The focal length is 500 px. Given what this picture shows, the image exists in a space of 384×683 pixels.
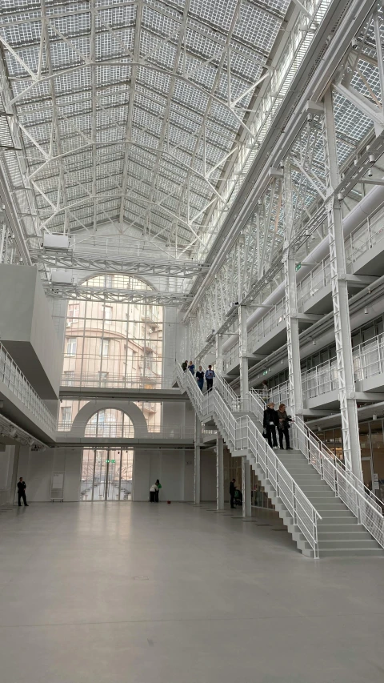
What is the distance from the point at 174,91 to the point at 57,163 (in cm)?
910

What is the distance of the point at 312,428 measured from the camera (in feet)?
76.5

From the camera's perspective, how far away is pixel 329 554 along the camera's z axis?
39.8ft

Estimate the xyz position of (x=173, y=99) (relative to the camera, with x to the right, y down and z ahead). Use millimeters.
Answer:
(-1023, -13149, 26969)

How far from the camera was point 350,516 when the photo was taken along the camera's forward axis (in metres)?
13.8

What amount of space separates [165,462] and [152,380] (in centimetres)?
719

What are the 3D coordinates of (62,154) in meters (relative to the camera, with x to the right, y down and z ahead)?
(-6.89, -9.87, 26.25)

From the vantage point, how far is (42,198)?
118 ft

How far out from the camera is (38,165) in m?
31.3

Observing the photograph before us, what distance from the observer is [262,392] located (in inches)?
1308

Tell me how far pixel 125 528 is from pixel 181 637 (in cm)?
1248

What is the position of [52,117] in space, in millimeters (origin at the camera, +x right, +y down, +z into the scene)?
(-7673, -12311, 27234)

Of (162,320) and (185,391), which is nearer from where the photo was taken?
(185,391)

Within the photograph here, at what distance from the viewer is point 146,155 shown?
3309 cm

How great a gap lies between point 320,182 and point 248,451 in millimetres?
9721

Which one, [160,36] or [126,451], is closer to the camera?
[160,36]

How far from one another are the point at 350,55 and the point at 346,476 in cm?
1316

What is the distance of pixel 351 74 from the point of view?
16.2m

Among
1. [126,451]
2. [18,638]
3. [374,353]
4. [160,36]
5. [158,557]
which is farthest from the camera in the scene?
[126,451]

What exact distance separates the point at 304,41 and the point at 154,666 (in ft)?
69.3

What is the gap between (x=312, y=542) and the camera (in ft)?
39.6

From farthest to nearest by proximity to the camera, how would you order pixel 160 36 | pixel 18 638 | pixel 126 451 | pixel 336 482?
pixel 126 451
pixel 160 36
pixel 336 482
pixel 18 638

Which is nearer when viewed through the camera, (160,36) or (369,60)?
(369,60)
